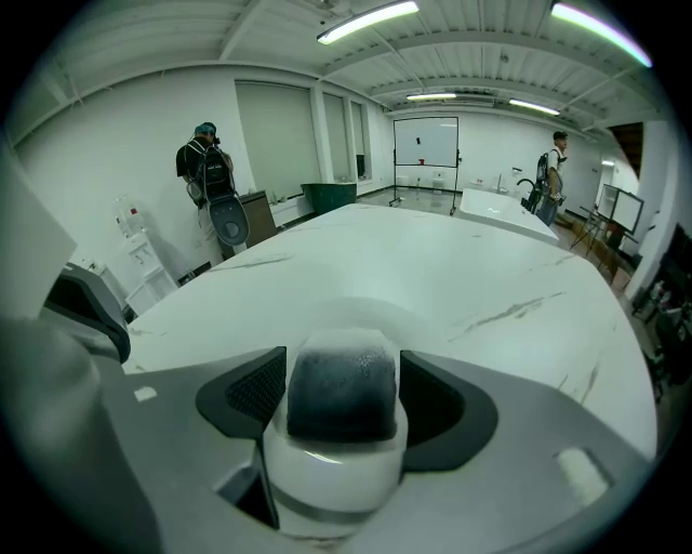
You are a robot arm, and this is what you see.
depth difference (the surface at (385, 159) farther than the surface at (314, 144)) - 144 centimetres.
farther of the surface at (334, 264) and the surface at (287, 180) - The surface at (287, 180).
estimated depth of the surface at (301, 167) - 285 centimetres.
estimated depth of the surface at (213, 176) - 107 centimetres.
